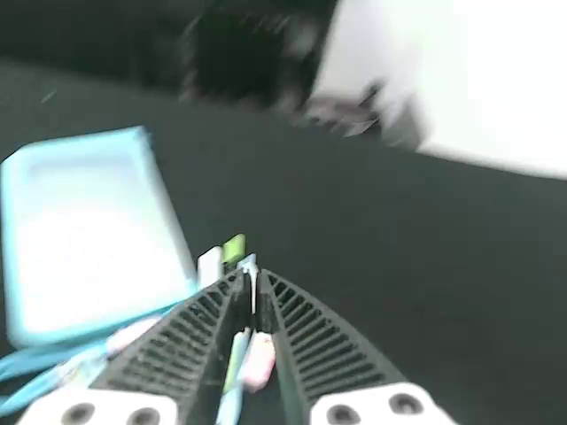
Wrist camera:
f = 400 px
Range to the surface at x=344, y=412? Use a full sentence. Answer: Relative to the camera, the surface at x=344, y=412 sits at a depth of 74 mm.
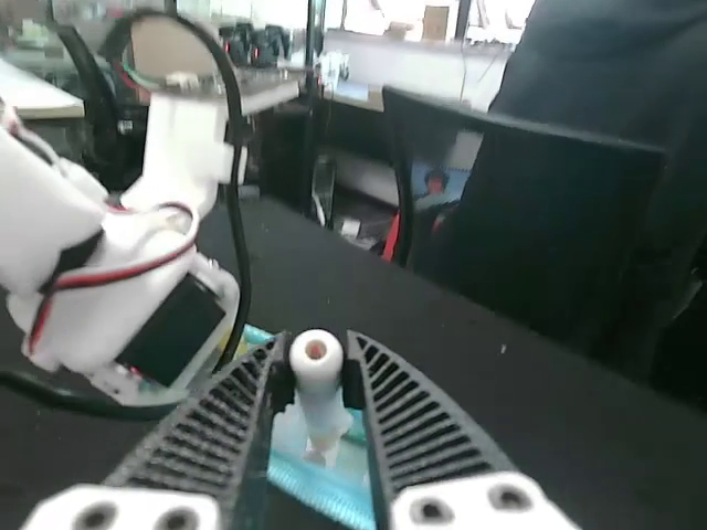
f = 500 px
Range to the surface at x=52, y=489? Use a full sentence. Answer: Relative to the camera, the surface at x=52, y=489 sits at a depth of 287 mm.
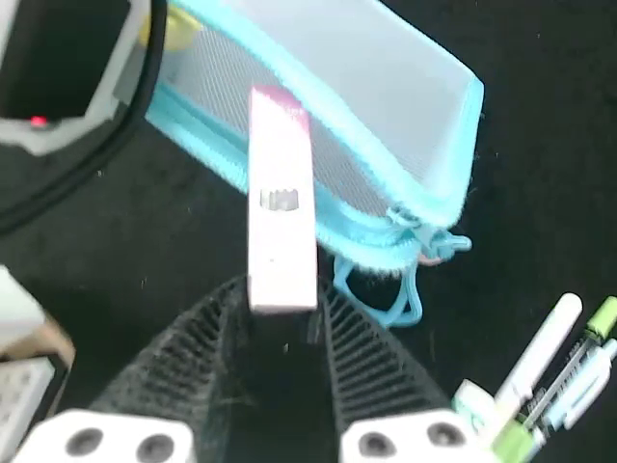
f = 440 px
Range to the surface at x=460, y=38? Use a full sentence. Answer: Relative to the camera, the surface at x=460, y=38 sits at a depth of 296 mm.
